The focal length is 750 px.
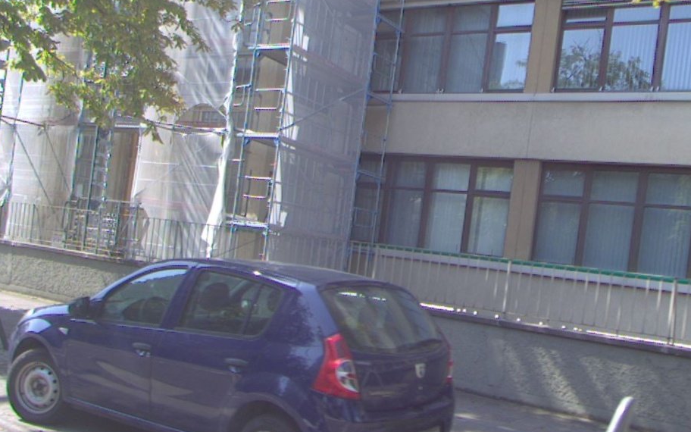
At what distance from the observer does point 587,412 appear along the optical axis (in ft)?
27.0

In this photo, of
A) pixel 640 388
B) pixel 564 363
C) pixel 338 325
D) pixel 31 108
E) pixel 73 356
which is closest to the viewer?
pixel 338 325

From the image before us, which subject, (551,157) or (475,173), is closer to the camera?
(551,157)

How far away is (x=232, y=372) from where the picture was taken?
496 centimetres

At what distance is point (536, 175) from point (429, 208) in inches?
130

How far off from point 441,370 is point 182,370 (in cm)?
183

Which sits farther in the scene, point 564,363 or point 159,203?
point 159,203

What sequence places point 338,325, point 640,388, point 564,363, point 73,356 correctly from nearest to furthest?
point 338,325 < point 73,356 < point 640,388 < point 564,363

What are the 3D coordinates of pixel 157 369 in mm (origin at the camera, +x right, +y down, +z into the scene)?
(-1313, 1046, 5371)

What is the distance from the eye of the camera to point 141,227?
22.4 meters

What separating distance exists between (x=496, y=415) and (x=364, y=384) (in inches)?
146

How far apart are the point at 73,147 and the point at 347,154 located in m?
9.75

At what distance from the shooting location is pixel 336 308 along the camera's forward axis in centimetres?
495

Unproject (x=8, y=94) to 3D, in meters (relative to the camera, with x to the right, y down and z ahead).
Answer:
(-10.09, -3.48, 24.11)

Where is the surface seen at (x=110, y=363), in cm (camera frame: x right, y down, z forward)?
(-175, 107, 575)

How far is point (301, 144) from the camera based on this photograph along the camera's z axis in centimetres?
1816

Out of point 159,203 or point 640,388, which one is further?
point 159,203

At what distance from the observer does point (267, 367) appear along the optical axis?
490cm

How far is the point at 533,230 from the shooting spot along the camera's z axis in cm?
1860

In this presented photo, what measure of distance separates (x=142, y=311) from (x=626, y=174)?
14628 millimetres

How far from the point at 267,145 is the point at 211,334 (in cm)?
1411

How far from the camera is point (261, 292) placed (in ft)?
17.3

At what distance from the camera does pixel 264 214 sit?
19.5 meters
